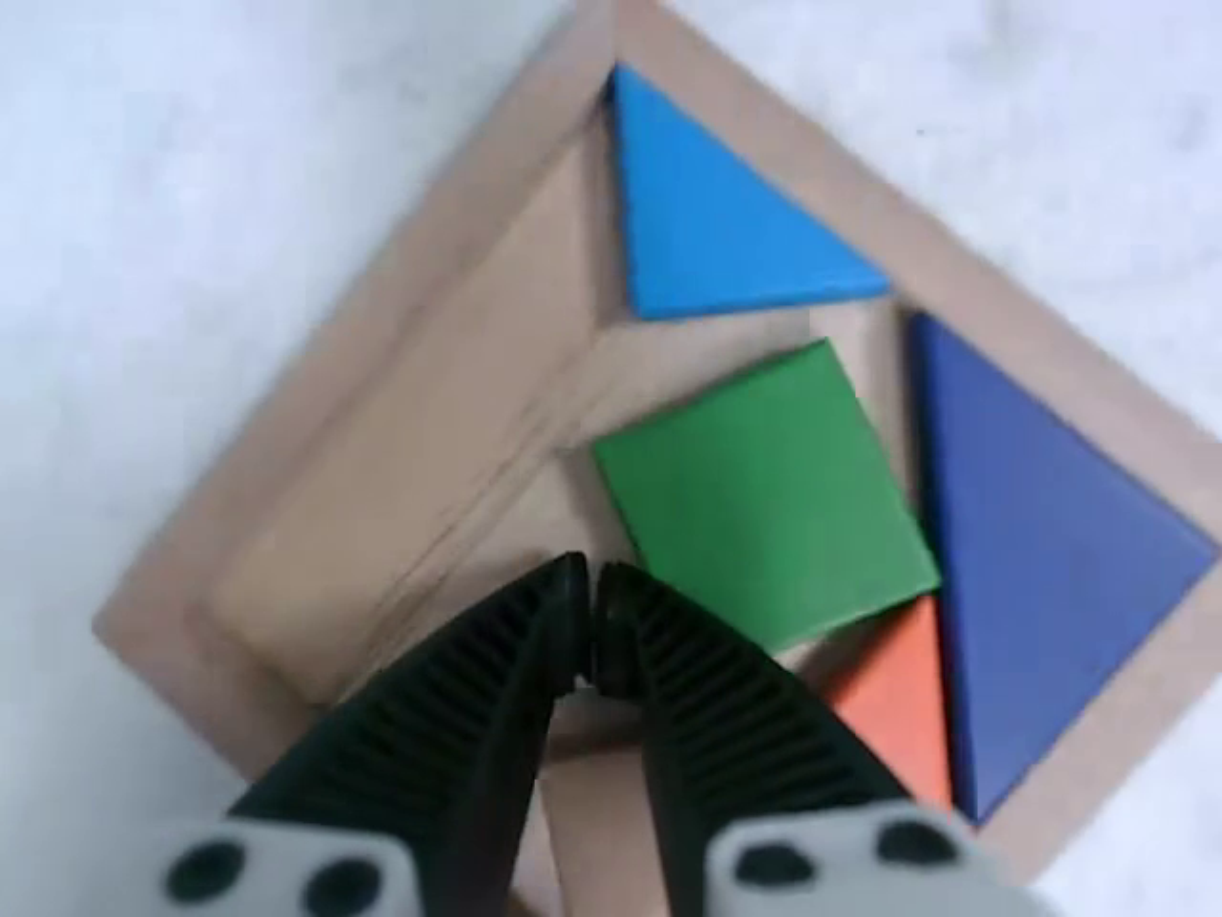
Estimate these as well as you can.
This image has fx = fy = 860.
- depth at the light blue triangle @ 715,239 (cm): 12
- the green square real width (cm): 4
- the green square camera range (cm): 12
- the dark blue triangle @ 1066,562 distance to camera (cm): 12
